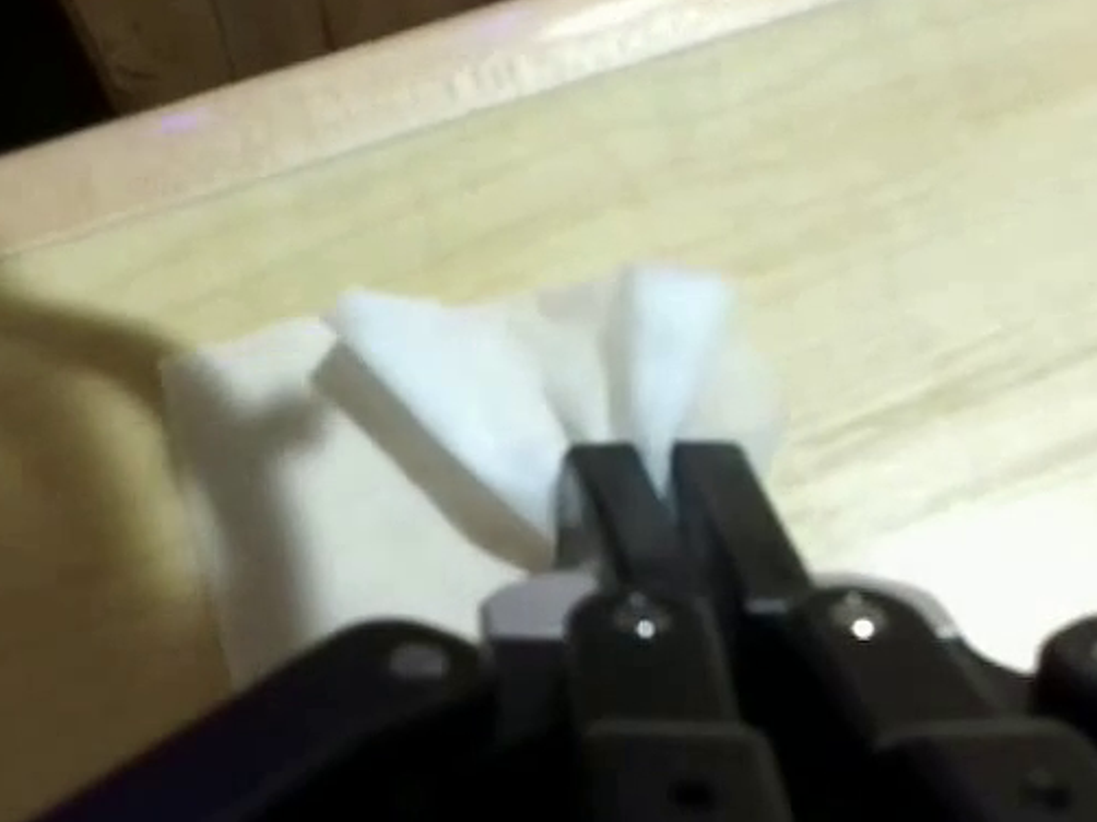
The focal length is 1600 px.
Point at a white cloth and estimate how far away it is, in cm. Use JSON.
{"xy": [376, 429], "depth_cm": 18.8}
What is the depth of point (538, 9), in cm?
21.2
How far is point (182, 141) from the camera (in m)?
0.211
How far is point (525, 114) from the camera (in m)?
0.205
